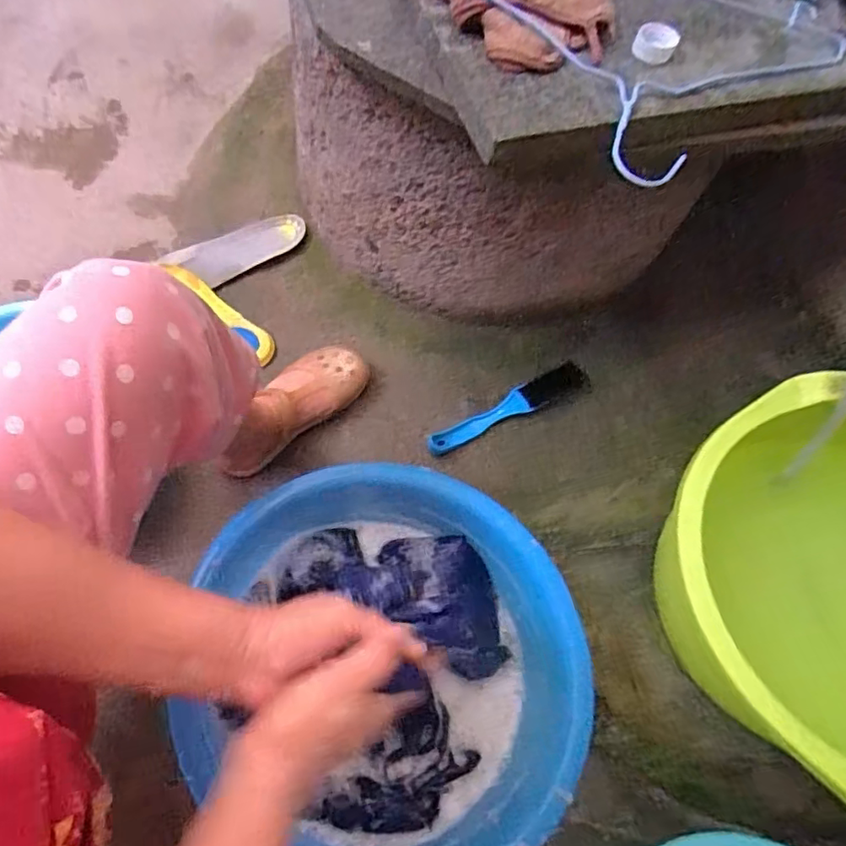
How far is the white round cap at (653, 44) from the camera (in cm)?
49.9
